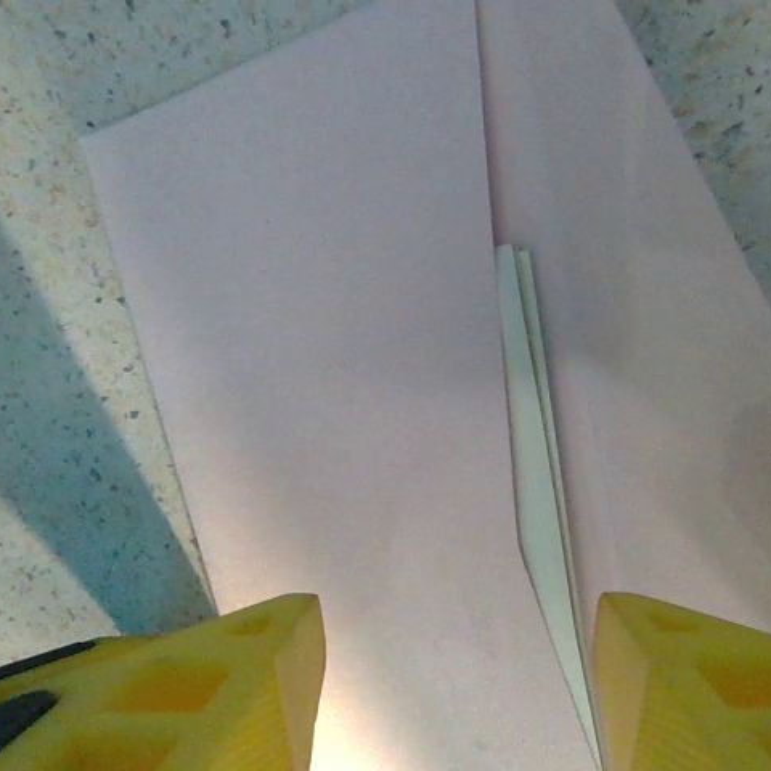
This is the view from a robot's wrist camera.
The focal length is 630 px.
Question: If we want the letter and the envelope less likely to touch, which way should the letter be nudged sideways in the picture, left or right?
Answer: right

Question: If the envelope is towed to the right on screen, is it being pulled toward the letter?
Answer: yes

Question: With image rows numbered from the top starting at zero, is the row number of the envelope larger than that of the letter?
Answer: no

